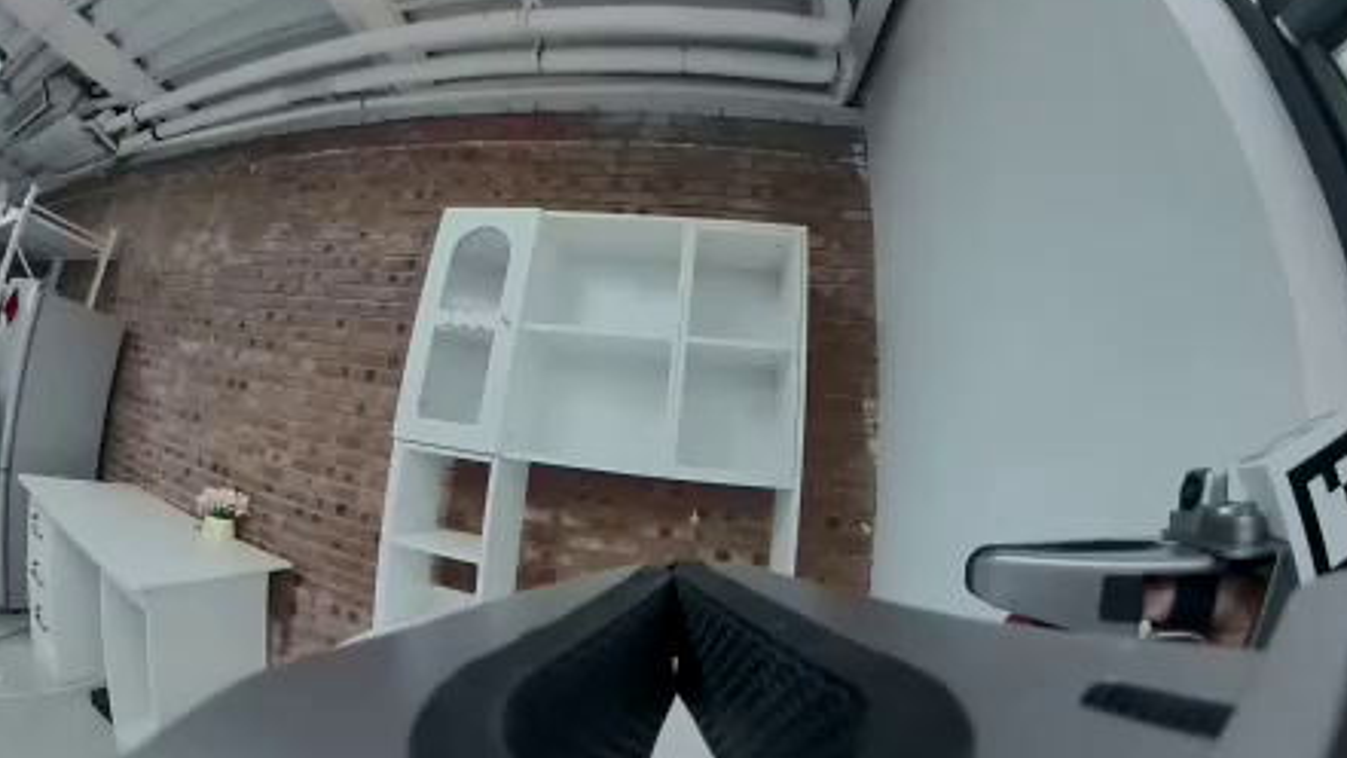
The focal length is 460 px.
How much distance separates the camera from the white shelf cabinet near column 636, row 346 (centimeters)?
119.3
